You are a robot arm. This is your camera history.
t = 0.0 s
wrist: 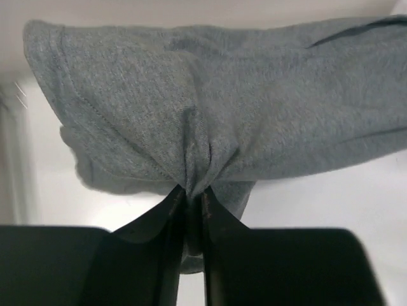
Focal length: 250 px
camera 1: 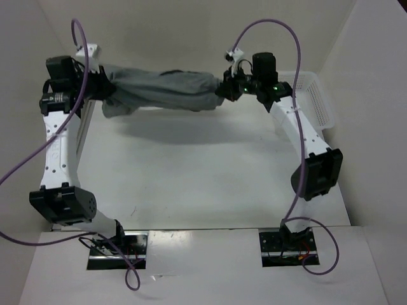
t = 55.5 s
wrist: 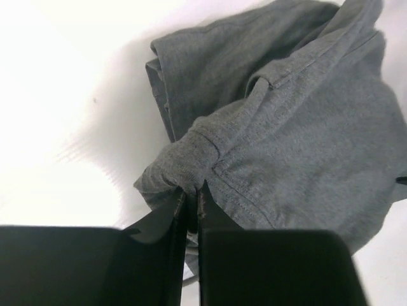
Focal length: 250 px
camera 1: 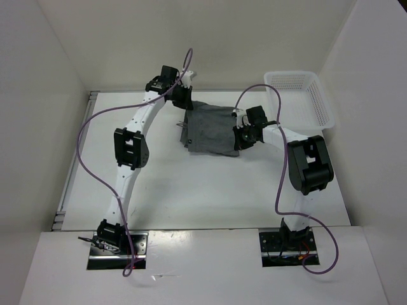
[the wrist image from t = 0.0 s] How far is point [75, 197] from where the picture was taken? I'd say 18.2 inches.
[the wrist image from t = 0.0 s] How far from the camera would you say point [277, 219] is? Roughly 19.6 inches.
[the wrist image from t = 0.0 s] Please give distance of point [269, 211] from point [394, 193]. roughly 11.5 inches
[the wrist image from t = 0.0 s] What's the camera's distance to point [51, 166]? Point [51, 166] sits about 18.6 inches away.
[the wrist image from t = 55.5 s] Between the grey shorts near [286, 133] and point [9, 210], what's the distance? 9.4 inches
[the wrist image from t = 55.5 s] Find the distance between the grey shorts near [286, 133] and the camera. Looks like 8.5 inches.
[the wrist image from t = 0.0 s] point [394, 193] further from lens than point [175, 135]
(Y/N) Y
